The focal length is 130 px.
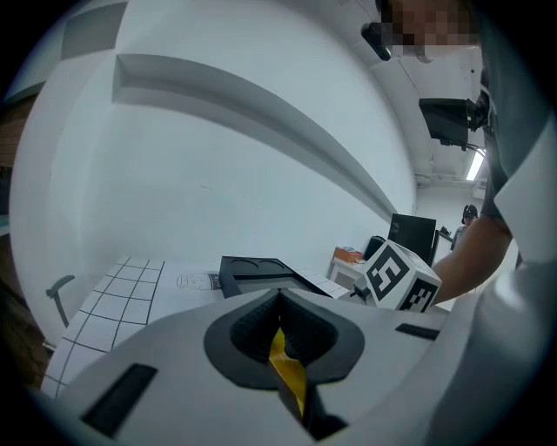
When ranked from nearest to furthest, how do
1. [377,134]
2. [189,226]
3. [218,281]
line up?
1. [218,281]
2. [189,226]
3. [377,134]

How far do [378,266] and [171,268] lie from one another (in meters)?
0.541

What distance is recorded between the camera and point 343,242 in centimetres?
110.1

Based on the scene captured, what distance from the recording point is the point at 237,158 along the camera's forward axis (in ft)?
1.781

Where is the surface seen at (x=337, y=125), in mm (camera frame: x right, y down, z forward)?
(341, -571, 624)

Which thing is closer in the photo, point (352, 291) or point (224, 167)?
point (352, 291)

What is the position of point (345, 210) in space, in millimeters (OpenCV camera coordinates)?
(556, -112, 1029)

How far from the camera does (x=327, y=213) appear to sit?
91.6 cm

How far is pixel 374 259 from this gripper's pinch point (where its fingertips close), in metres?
0.131

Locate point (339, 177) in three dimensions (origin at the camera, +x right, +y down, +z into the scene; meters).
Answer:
(0.470, -0.358, 0.926)

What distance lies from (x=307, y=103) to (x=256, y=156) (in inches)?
14.61

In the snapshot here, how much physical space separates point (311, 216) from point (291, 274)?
52.3 centimetres

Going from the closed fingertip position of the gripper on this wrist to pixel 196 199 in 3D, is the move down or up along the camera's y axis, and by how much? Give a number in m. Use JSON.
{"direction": "up", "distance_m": 0.152}

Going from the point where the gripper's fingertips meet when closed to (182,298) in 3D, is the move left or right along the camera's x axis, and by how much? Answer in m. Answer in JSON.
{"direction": "left", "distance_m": 0.251}

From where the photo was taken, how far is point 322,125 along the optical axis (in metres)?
0.563

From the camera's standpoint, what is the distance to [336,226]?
1000mm

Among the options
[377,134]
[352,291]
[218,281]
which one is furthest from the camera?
[377,134]

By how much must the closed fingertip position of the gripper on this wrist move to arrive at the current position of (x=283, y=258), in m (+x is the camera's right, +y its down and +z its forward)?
(0.020, 0.156, 0.667)

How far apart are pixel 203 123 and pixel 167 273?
59.7cm

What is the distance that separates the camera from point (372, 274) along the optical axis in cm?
14.6

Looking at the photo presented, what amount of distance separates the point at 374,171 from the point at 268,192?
969 millimetres

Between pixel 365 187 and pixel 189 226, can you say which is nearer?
pixel 189 226

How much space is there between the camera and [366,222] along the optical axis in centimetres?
130.2

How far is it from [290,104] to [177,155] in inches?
20.54

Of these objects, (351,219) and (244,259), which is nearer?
(244,259)

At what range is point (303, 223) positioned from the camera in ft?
2.650

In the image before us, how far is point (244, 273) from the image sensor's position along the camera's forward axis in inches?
12.55
